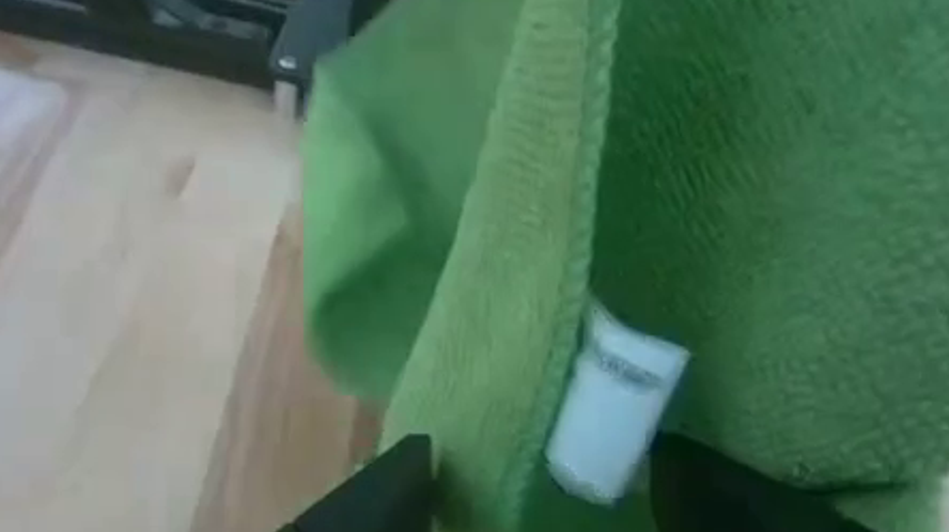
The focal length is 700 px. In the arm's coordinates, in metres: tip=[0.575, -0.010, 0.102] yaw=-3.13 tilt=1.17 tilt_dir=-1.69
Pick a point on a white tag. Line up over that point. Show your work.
White tag: at (614, 426)
Spot straight below the gripper: (544, 456)
Gap right in the image ≈ 0.000 m
Gap up in the image ≈ -0.011 m, ignoring height (the point only appears above the landing spot because of the viewpoint)
Image right, in the arm's axes = (cos(yaw), sin(yaw)) = (cos(-3.13), sin(-3.13)) = (-1.000, -0.012)
Image up, in the arm's axes = (-sin(yaw), cos(yaw)) = (0.012, -1.000)
Move = gap right × image right + gap up × image up = 0.000 × (-1.000, -0.012) + (-0.011) × (0.012, -1.000) = (0.000, 0.011) m
Goal = tip + move = (0.575, -0.010) + (0.000, 0.011) = (0.575, 0.001) m
Distance to move = √(0.000² + 0.011²) = 0.011 m
Lined up already (within 0.02 m)? 0.011 < 0.02, so yes
